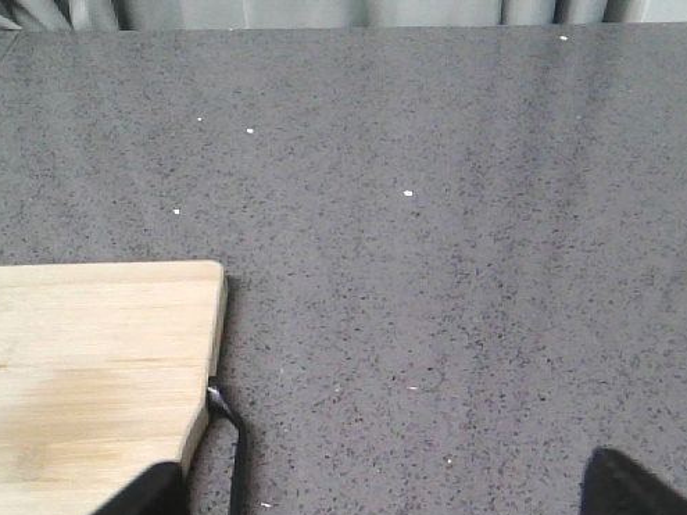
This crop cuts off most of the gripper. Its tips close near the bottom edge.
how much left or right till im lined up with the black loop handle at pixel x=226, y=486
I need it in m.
Left 0.074 m.
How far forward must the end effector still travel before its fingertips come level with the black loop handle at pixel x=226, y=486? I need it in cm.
About 16.9 cm.
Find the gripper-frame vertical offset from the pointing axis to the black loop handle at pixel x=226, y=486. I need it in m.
Down 0.112 m.
